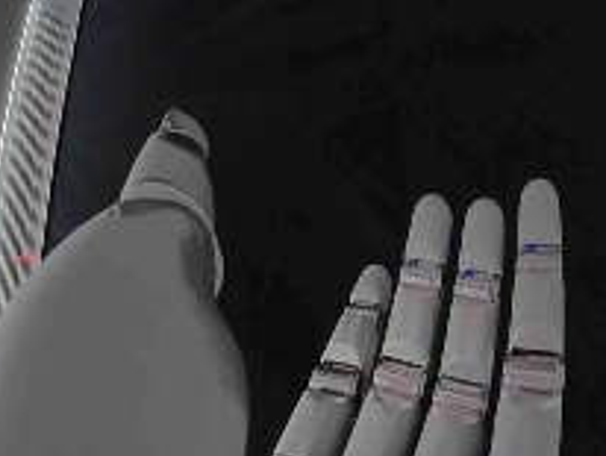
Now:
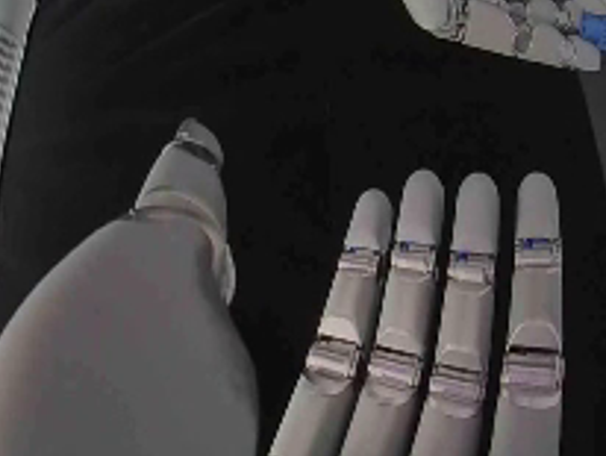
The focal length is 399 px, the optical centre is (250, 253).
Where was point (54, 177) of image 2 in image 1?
[112, 163]
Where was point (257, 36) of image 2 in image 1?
[323, 21]
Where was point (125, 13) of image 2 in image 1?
out of view
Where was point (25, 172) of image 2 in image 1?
[82, 156]
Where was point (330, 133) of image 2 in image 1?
[404, 132]
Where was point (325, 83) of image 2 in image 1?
[398, 76]
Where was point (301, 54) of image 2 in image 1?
[372, 42]
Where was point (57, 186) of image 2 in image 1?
[115, 173]
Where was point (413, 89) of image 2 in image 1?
[493, 87]
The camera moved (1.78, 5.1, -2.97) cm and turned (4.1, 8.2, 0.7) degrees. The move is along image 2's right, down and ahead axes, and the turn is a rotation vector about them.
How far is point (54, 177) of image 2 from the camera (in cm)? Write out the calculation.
Match in image 1: (112, 163)
Lens distortion: too large to triangulate
Estimated depth: about 106.3 cm
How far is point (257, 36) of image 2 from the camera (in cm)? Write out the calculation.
Match in image 1: (323, 21)
Lens distortion: too large to triangulate
Estimated depth: about 77.9 cm
